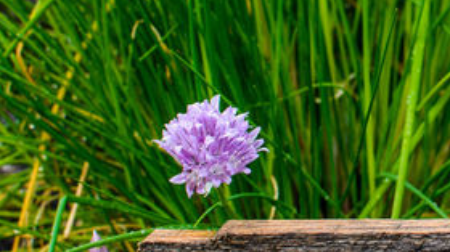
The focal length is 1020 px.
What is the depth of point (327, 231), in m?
0.362
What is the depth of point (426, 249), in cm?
36.0
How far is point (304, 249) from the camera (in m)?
0.366
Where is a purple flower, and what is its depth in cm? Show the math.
Location: (209, 145)
Opposite edges: (172, 156), (259, 129)
Apparent size = sqrt((259 - 172)**2 + (156 - 129)**2) = 91 px
Actual size ~ 3.3 cm
Distance from the camera = focal length * actual size / apparent size = 1020 * 3.3 / 91 = 37.0 cm
